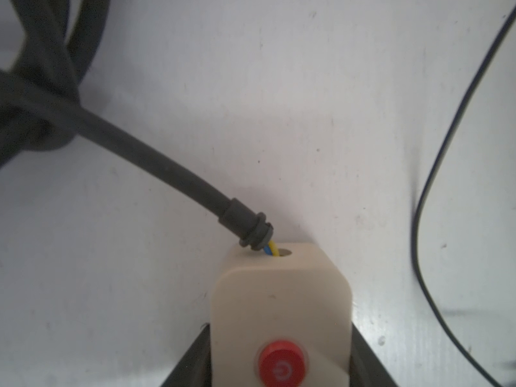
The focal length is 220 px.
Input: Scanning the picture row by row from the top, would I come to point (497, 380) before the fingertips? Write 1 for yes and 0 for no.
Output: 0
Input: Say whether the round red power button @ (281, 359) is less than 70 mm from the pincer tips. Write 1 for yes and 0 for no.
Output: 1
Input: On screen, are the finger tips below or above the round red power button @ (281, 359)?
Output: above
